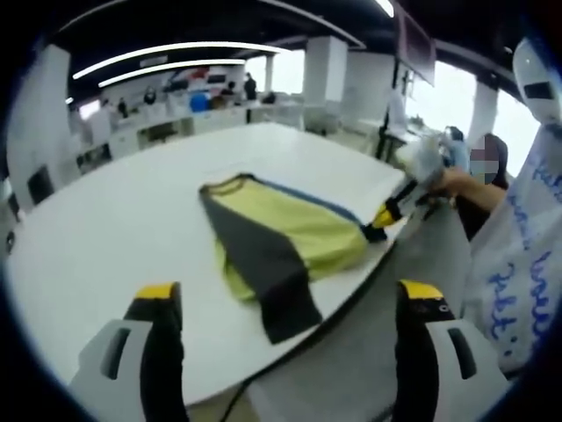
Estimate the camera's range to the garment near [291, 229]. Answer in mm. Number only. 382
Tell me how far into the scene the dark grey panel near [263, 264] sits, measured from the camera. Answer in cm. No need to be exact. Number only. 29
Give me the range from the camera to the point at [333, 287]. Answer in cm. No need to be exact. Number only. 29
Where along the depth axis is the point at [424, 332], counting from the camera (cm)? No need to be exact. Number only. 5
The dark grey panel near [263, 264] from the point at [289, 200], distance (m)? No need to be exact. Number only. 0.20
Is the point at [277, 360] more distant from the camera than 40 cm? No
